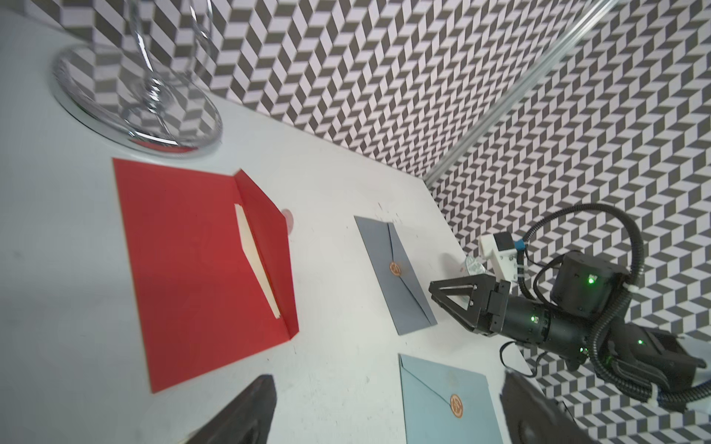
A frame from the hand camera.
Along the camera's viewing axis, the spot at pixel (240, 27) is 36.6 centimetres out.
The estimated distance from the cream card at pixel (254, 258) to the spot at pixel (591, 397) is 78.9 centimetres.
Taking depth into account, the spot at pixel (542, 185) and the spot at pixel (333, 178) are 55.7 centimetres apart.
